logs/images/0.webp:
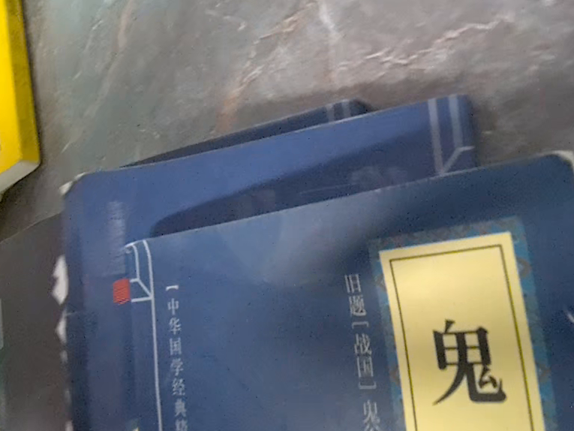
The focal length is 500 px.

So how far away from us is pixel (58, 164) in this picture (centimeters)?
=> 36.7 centimeters
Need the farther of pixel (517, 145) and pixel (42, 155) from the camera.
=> Pixel (42, 155)
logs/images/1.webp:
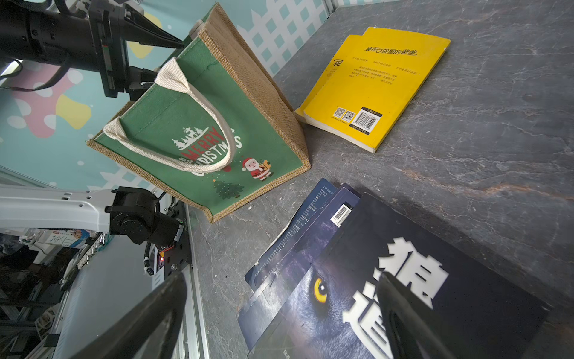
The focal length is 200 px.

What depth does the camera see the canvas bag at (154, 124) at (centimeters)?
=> 27.3 centimeters
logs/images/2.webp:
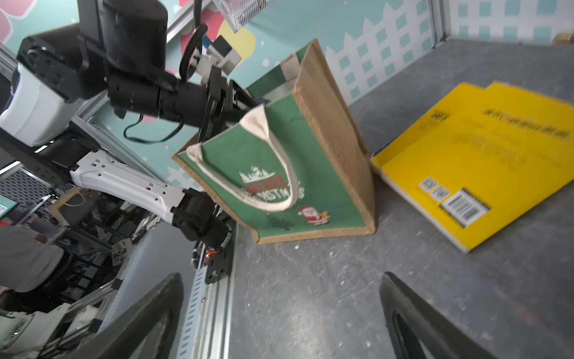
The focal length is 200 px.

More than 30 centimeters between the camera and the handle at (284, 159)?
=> No
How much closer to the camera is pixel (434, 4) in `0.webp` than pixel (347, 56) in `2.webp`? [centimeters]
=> 46.4 centimeters
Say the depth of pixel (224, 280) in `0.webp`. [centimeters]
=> 12.2 centimeters
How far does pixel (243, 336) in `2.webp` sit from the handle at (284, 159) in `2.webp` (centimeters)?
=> 28.4 centimeters
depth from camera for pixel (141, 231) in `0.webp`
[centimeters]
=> 16.3 centimeters
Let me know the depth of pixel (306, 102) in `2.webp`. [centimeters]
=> 21.8 centimeters
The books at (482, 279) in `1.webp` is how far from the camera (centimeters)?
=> 15.8 centimeters
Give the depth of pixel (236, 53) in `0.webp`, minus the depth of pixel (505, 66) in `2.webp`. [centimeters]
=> -17.4 centimeters
